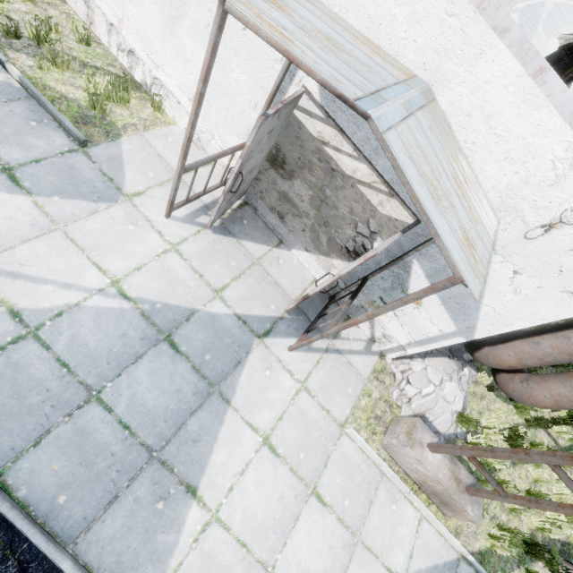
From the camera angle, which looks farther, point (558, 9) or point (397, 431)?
point (558, 9)

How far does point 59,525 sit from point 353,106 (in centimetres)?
461

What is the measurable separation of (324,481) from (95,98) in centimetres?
687

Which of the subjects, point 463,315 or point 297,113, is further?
point 297,113

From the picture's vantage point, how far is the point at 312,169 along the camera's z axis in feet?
22.4

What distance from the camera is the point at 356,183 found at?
7.52 m

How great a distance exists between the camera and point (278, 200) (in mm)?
5859

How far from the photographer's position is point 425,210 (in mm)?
2182

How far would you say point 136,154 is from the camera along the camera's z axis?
4.77m

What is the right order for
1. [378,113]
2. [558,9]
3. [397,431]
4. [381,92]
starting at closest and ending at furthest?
1. [378,113]
2. [381,92]
3. [397,431]
4. [558,9]

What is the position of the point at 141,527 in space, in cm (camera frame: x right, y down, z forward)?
(-156, 259, 307)

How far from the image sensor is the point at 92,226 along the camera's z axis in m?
4.00

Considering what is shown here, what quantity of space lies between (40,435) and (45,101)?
4.54 metres

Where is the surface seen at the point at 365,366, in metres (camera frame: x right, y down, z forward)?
(1.50, 1.52, 5.44)

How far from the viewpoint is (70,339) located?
3.39 metres

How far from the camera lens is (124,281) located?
3932mm

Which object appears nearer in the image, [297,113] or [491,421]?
[491,421]

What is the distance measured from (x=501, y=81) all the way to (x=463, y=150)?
639 mm

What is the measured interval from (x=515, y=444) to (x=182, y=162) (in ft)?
28.6

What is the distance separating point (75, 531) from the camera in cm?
283

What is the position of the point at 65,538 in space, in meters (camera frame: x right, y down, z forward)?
(-2.14, 2.45, 2.78)

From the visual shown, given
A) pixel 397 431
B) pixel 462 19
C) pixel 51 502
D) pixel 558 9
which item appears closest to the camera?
pixel 462 19

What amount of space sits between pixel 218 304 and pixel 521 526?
7.57 meters
